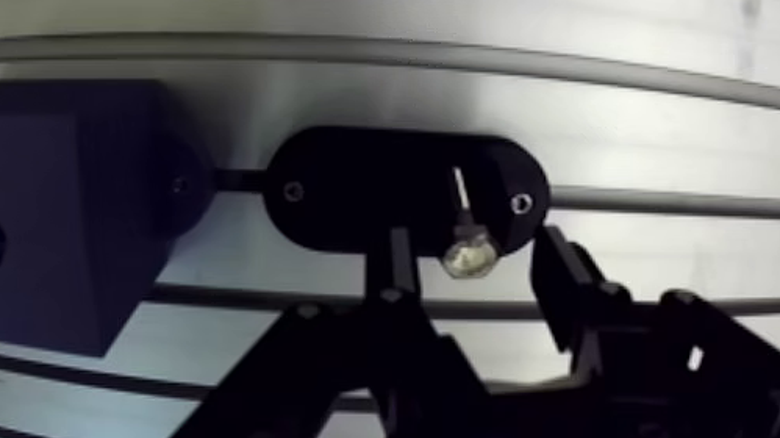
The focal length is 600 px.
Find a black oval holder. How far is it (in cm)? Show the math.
Position in the image: (336, 190)
Edge pixels: (261, 184), (549, 201)
Size in the image = √((549 - 261)² + (201 - 184)²) = 289 px
Actual size ≈ 10.5 cm
Distance = focal length × actual size / size in the image = 600 × 10.5 / 289 = 21.8 cm
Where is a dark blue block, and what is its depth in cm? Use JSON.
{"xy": [25, 213], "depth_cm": 15.0}
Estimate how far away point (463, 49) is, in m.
0.213
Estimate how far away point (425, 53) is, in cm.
21.3
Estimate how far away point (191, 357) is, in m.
0.245
